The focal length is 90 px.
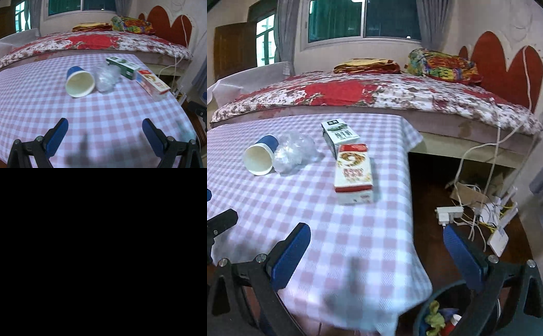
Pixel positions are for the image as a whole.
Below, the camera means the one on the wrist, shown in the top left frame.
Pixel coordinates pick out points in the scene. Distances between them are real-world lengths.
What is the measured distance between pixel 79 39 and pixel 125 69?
387 mm

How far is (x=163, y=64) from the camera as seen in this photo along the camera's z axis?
0.635 m

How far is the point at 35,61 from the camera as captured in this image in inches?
19.10

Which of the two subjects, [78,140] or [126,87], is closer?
[78,140]

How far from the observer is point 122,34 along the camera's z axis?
79.5 centimetres

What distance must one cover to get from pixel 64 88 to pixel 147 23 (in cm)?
152.2

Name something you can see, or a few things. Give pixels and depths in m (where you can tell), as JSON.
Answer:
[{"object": "tipped blue paper cup", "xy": [80, 83], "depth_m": 0.224}, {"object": "clear wrap", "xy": [105, 79]}]

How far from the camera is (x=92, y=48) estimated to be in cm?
51.1

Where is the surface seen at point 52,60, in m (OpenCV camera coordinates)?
(-0.279, -0.135, 0.452)

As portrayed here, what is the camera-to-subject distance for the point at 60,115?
0.609 feet

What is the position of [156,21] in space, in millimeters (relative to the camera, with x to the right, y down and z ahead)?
(788, -983, 1004)

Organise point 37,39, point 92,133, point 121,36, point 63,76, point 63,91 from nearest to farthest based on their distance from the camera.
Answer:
point 92,133 → point 63,91 → point 63,76 → point 121,36 → point 37,39

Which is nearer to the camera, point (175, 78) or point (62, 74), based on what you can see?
point (62, 74)

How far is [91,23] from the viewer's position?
1.034 m

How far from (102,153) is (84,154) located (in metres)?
0.030

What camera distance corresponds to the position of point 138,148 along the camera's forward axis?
0.419 ft

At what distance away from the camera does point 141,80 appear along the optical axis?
266 mm

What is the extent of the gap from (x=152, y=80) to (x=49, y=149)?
0.871ft
